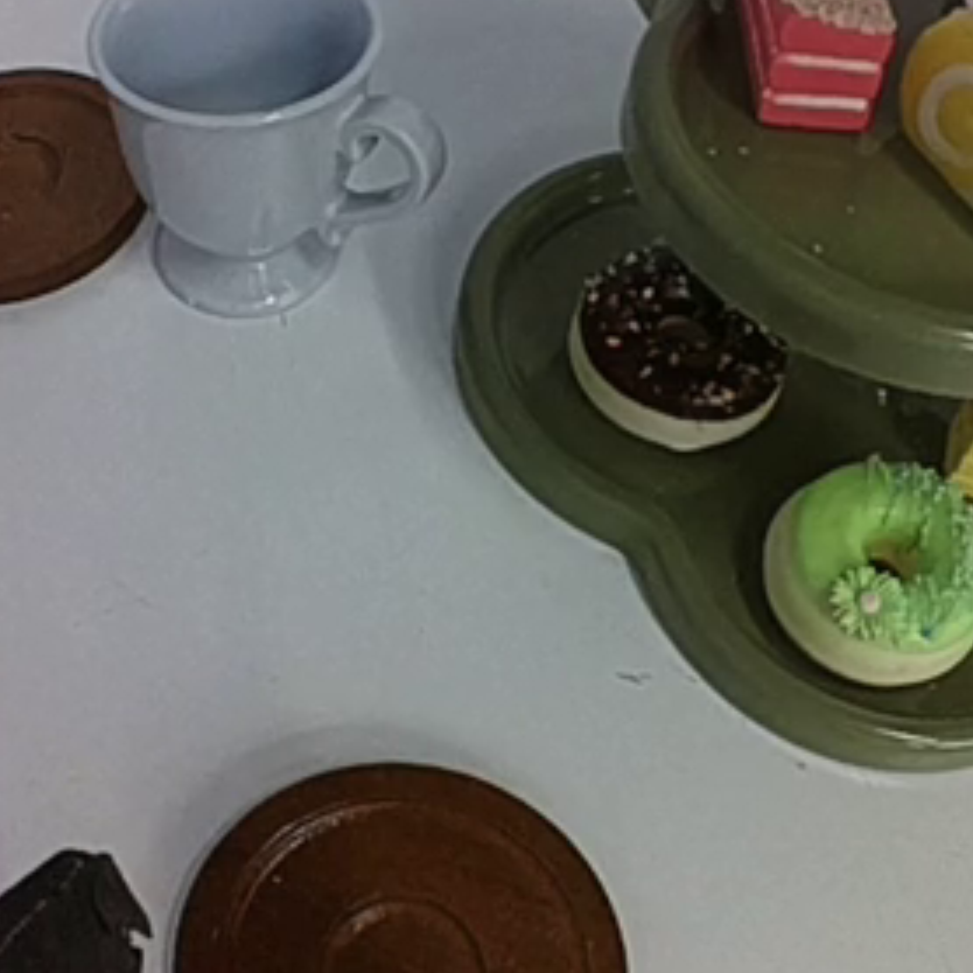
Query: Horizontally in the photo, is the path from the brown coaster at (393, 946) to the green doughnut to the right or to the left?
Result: right
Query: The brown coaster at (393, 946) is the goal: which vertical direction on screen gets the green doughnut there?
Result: down
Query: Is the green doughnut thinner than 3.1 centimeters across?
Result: nope
